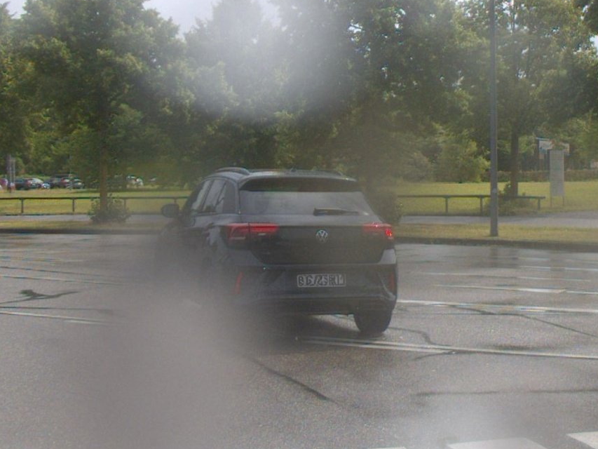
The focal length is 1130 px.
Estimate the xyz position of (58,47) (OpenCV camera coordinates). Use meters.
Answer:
(-7.38, -5.20, 35.18)

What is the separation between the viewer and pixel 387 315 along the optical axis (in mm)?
10244

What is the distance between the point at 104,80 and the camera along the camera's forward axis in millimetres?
36092

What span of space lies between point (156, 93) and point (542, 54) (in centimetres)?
1293

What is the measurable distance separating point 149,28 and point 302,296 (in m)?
29.9

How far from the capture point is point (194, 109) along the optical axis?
128 feet

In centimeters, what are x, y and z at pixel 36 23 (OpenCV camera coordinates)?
(-814, -596, 3556)

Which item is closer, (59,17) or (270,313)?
(270,313)

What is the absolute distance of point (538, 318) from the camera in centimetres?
1235

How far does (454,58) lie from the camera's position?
30840mm

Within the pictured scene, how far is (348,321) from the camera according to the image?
11.7 metres

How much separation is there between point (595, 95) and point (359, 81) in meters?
6.68

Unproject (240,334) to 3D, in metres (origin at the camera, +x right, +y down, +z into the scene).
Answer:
(-0.49, 0.90, 9.83)

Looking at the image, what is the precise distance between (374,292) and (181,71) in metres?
27.6

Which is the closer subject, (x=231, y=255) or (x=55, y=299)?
(x=231, y=255)

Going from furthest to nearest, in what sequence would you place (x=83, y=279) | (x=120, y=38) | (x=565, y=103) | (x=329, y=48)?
(x=120, y=38) > (x=329, y=48) > (x=565, y=103) > (x=83, y=279)

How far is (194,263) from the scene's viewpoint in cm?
981

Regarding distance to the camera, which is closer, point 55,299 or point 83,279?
point 55,299

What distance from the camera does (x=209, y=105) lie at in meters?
38.4

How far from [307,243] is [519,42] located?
28.6 meters

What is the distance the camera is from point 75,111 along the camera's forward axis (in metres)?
39.9

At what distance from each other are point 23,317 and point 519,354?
5706 mm

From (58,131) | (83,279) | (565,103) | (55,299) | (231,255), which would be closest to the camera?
(231,255)
